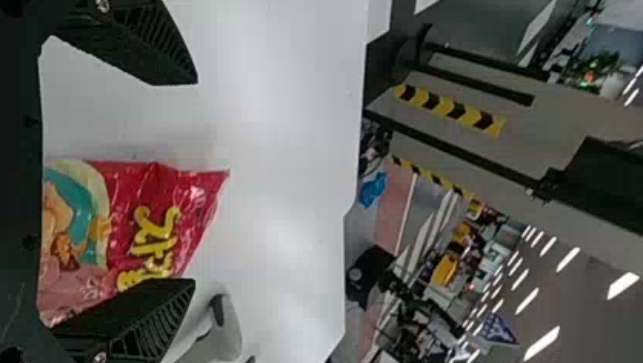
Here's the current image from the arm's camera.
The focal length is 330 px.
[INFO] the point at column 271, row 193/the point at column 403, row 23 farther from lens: point at column 403, row 23
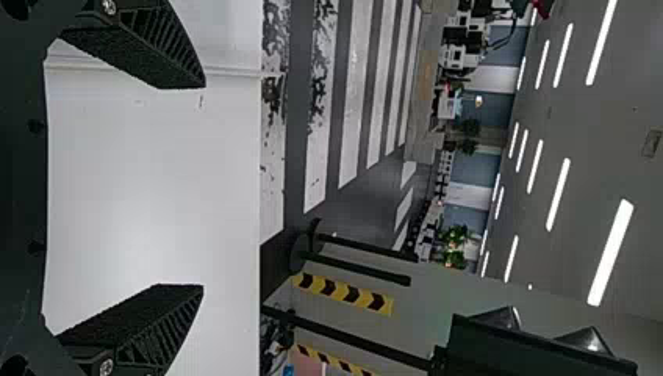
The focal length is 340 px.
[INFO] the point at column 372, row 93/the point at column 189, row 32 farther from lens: point at column 372, row 93
